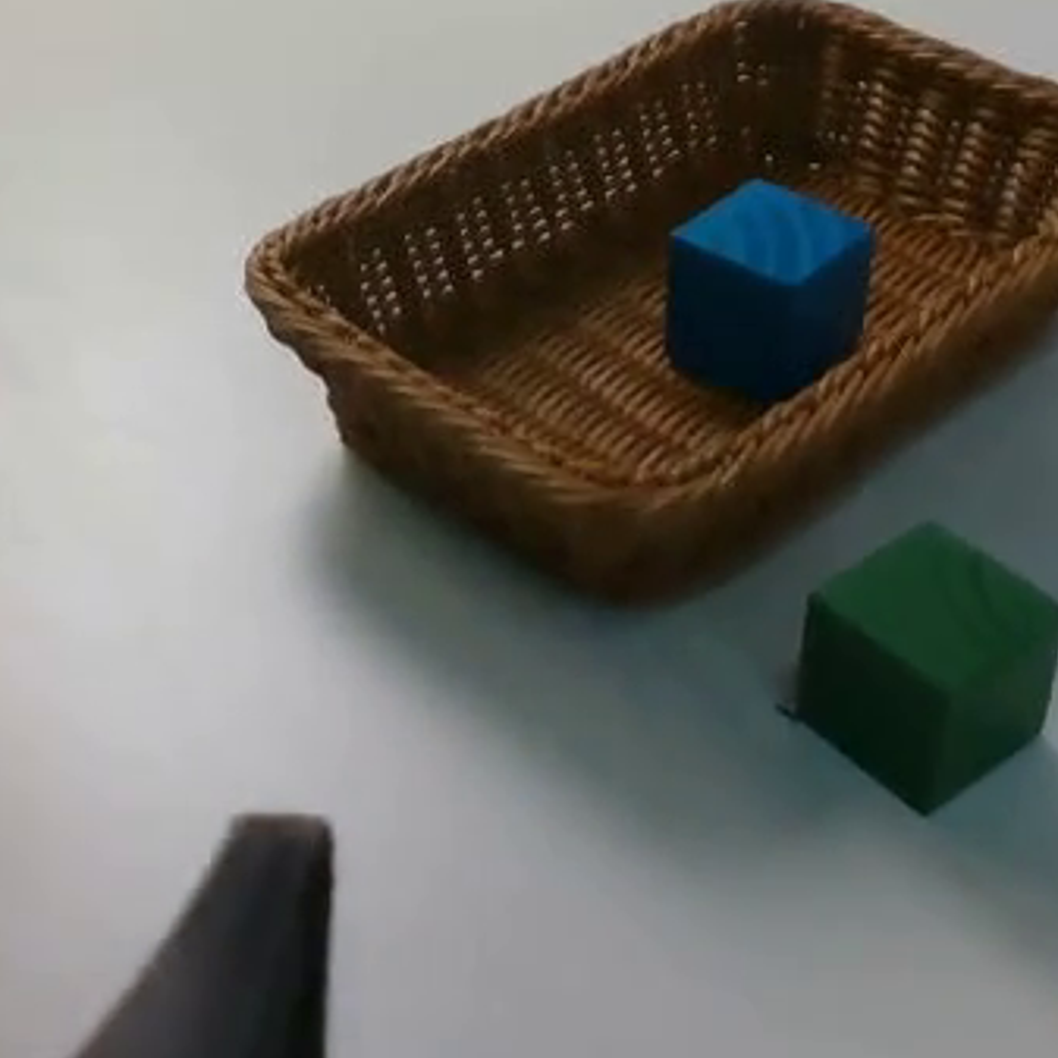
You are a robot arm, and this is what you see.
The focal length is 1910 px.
Taking horizontal pixel position as a number rising toward the right, does the green cube near x=930, y=657 score higher than the blue cube near x=764, y=284?
yes
If a short strip of tape had to go all the way around its width, which is it less likely to reach around, the blue cube near x=764, y=284 or the basket near x=444, y=403?
the basket
To push the green cube near x=930, y=657 toward the blue cube near x=764, y=284, should I put my hand on the right or left side of the green cube near x=930, y=657, as seen from the camera?
right
If held right in front of the wrist camera, which would block more of the view, the blue cube near x=764, y=284 or the basket near x=444, y=403?
the basket
If the photo were rotated 90 degrees clockwise, which would be further left: the green cube near x=930, y=657 or the blue cube near x=764, y=284?
the green cube
